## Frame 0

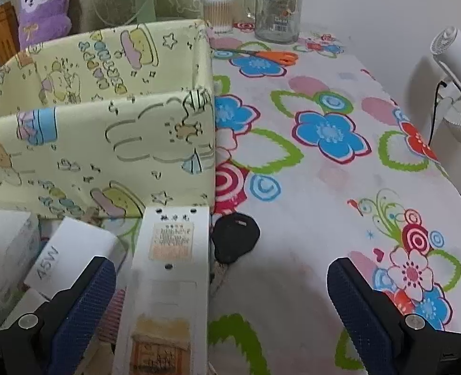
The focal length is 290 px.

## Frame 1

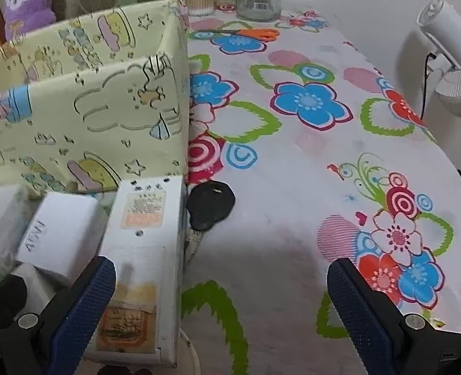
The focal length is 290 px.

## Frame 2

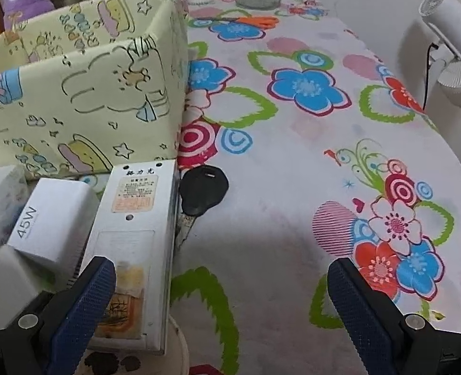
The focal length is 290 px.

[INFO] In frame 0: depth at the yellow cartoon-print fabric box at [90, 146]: 147 millimetres
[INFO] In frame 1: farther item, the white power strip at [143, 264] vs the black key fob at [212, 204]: The black key fob
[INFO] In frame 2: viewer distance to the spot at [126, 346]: 103 millimetres
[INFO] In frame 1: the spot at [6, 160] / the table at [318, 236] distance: 217 millimetres
